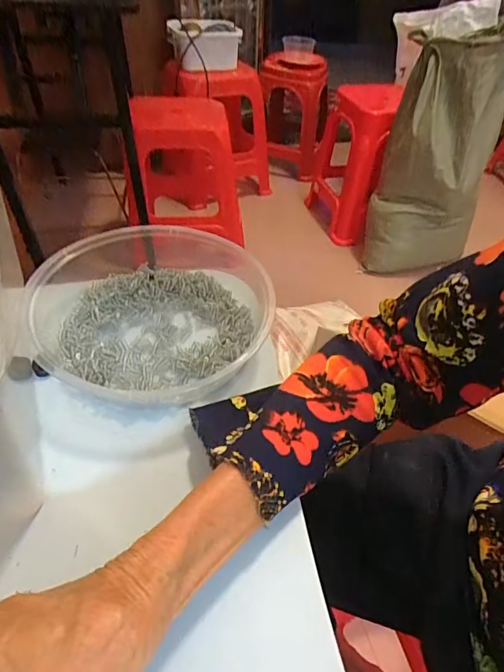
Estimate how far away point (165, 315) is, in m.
0.334
